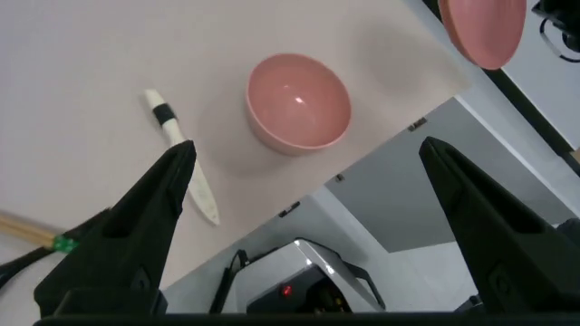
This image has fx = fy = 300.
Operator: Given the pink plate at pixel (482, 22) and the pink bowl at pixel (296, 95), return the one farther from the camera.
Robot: The pink bowl is farther.
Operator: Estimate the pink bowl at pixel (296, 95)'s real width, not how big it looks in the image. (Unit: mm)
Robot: It measures about 140 mm.
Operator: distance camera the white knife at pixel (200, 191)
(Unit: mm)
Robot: It's 357 mm away.
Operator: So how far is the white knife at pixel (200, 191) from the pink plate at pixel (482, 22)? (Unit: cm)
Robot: approx 39.5 cm
